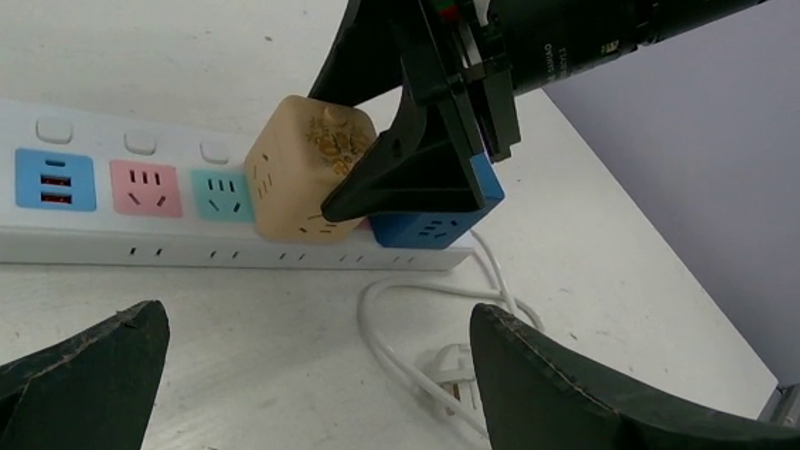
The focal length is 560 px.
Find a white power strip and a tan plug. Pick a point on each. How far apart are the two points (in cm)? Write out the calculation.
White power strip: at (68, 187), depth ~ 26.4 cm
Tan plug: at (313, 140), depth ~ 27.6 cm
Gap across the image ~ 11.9 cm
Depth gap = 27.6 - 26.4 = 1.2 cm
Total distance = sqrt(gap across the image**2 + depth gap**2) = sqrt(11.9**2 + 1.2**2) = 12.0 cm
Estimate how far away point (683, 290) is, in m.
0.589
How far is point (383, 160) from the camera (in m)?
0.240
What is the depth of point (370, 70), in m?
0.286
